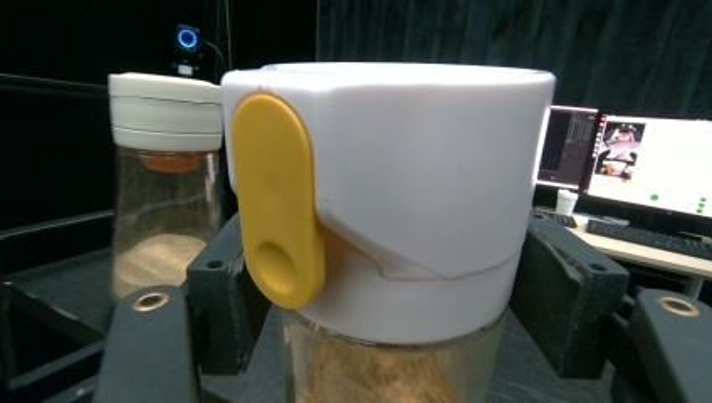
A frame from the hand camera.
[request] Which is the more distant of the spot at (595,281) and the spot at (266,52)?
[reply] spot at (266,52)
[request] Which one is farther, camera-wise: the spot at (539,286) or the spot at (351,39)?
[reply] spot at (351,39)
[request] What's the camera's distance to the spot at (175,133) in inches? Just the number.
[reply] 6.6
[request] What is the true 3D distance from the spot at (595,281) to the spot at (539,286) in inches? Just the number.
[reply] 0.6
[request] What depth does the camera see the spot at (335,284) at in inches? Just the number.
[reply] 2.5
